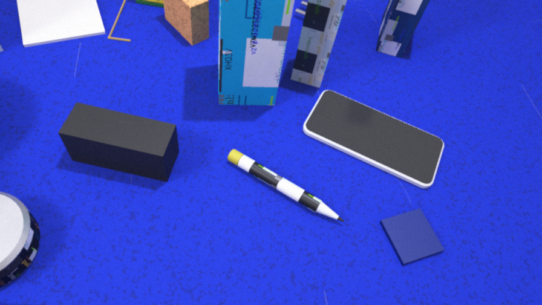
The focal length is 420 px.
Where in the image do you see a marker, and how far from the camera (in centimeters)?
[281,184], 44.1 centimeters

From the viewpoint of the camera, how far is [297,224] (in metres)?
0.43

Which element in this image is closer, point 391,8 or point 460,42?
point 391,8

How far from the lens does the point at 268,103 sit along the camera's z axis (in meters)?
0.51

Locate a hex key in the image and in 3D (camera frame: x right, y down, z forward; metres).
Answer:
(114, 25), at (-0.208, -0.169, 0.559)

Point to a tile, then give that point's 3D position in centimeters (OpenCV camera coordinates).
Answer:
[411, 236], at (14.5, 8.7, 43.3)

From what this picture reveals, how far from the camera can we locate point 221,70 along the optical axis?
0.46 m

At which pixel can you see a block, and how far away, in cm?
(120,141), 40.4 cm

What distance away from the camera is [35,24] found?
541 millimetres

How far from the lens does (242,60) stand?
450mm

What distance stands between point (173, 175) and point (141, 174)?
0.03m

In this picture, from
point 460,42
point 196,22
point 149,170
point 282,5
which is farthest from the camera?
point 460,42

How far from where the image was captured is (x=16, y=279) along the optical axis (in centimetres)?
37.1

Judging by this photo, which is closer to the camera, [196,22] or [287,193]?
[287,193]

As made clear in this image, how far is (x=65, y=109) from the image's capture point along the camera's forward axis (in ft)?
1.57

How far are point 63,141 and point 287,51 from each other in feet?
1.00

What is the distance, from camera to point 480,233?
1.481 ft

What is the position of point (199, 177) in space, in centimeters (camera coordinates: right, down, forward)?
(-7.6, 2.6, 45.0)

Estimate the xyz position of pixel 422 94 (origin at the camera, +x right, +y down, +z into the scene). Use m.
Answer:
(0.201, -0.077, 0.558)

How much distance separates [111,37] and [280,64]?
0.789ft

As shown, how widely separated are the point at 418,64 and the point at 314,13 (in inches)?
8.30
